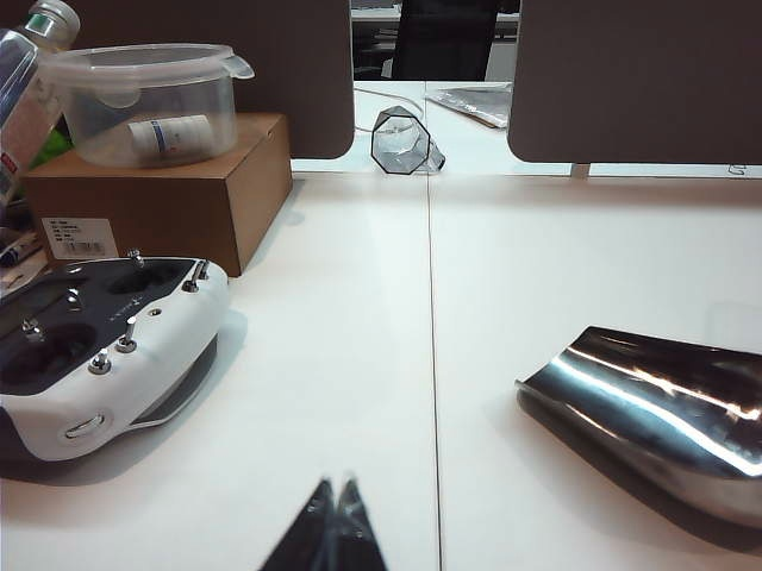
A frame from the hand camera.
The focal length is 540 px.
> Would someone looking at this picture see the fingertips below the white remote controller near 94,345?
Yep.
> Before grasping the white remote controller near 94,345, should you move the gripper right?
Nope.
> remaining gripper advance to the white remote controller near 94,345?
8.2 centimetres forward.
